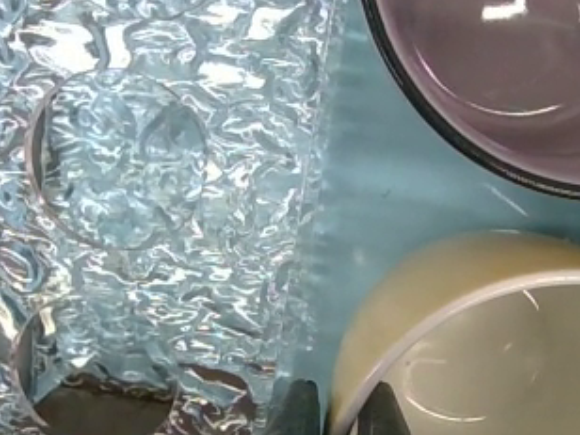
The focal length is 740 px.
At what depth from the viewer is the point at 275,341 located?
149mm

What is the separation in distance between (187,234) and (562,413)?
11.0cm

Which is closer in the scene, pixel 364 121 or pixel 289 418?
pixel 289 418

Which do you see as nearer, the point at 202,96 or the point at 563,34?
the point at 202,96

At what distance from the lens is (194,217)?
0.484 ft

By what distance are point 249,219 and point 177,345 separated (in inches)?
1.20

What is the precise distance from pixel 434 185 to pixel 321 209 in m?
0.034

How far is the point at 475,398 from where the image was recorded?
210mm

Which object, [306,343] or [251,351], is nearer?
[251,351]

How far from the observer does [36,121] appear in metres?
0.149

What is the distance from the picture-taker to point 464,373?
0.208 meters

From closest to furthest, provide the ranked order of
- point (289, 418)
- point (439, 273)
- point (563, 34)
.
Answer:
1. point (289, 418)
2. point (439, 273)
3. point (563, 34)

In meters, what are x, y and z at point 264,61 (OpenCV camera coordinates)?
(-0.004, -0.028, 0.141)

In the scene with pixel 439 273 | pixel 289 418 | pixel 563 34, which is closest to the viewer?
pixel 289 418

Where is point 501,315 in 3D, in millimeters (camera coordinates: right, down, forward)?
(61, 28, 205)

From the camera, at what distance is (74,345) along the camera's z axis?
0.157m

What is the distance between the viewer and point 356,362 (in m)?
0.126

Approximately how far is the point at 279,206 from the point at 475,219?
0.088 meters

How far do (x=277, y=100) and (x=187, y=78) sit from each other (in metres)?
0.017

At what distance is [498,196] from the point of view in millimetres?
211

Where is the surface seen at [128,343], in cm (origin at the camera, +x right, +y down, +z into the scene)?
(-3.3, 2.6, 15.5)

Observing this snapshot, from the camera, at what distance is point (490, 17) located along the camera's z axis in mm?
205

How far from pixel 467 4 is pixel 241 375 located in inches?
4.77
